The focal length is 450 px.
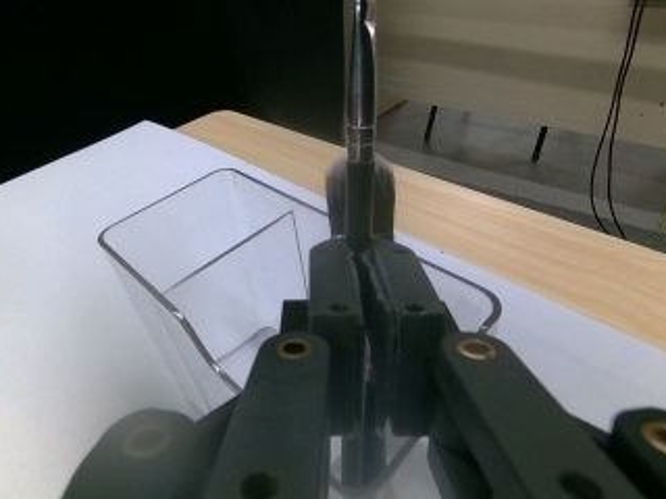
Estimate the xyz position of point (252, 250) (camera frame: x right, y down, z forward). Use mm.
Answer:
(-29, 0, 161)

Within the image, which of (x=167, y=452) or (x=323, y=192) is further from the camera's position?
(x=323, y=192)

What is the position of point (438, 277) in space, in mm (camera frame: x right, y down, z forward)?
(26, 7, 114)

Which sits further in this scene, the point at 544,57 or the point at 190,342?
the point at 544,57

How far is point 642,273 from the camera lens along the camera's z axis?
0.932 ft

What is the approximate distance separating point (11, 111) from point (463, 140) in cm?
151.5

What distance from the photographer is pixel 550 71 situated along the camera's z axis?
3.907 ft

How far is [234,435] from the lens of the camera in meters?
0.05

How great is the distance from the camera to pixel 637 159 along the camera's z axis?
1.54 meters

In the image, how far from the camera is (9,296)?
0.964 feet

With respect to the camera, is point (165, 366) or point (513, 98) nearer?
point (165, 366)

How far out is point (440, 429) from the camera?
0.07 meters

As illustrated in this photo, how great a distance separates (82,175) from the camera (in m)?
0.42

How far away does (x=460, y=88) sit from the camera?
1377mm

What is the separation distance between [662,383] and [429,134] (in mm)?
1748

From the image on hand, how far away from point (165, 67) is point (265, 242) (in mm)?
808

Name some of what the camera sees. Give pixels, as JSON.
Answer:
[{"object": "organiser", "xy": [192, 258]}]
